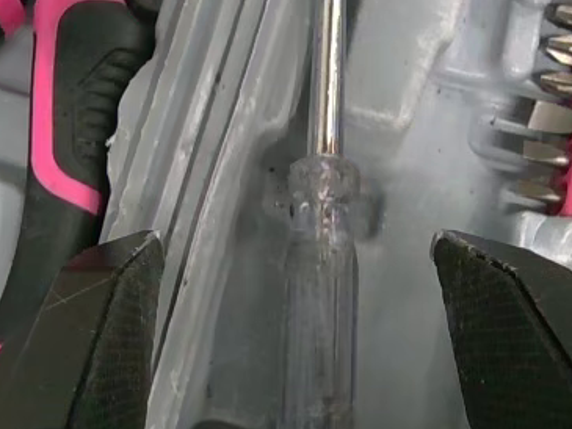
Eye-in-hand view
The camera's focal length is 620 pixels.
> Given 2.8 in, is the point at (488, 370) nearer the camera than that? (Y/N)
N
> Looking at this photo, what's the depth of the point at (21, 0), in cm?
I'd say 11.4 cm.
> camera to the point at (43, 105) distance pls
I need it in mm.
I'd say 106 mm.
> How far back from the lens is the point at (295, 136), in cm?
About 11.5 cm.
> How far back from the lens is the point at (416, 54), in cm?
Its depth is about 12.1 cm.
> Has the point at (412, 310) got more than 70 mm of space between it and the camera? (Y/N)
Y
